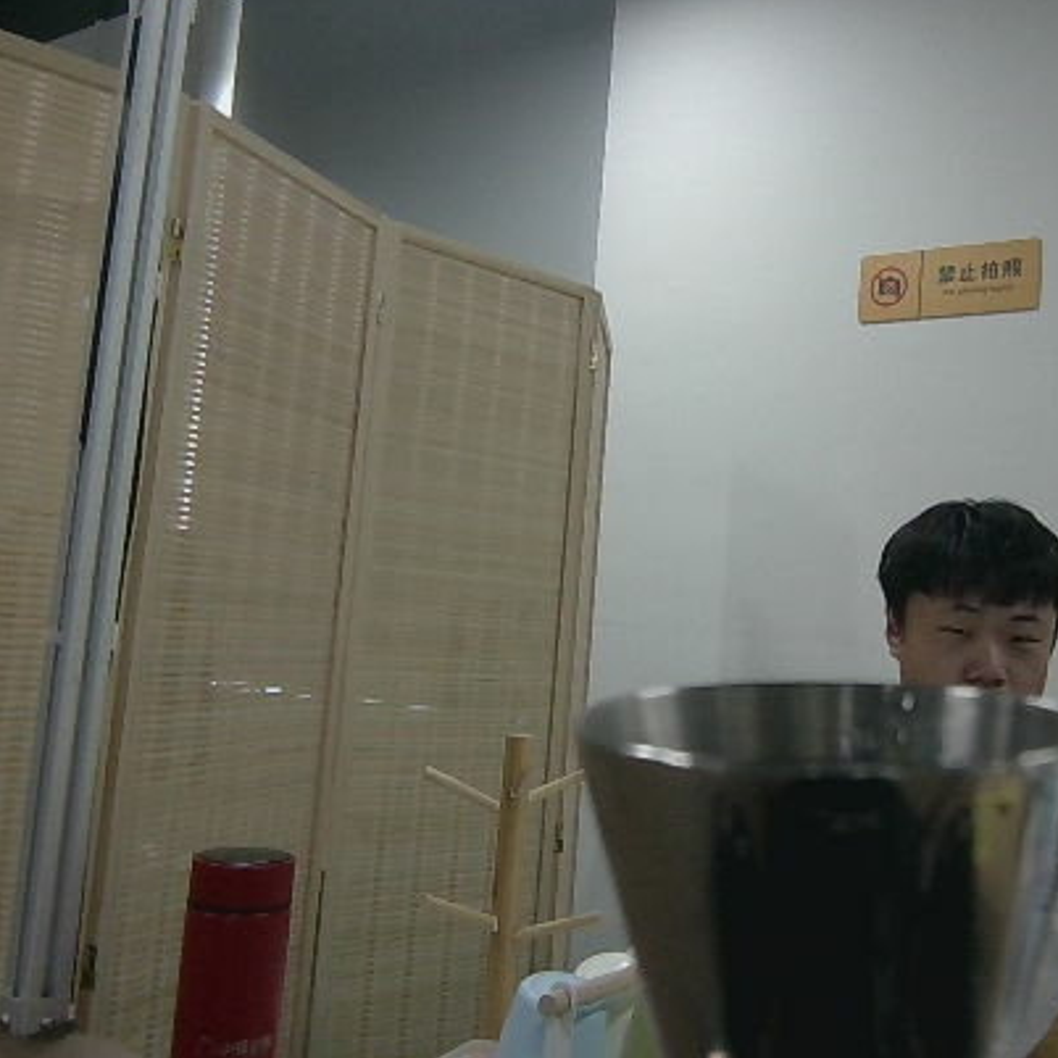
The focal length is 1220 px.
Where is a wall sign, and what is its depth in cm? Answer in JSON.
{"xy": [982, 280], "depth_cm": 252.1}
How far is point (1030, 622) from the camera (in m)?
1.202
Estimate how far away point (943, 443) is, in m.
2.514
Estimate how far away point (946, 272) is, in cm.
256.5
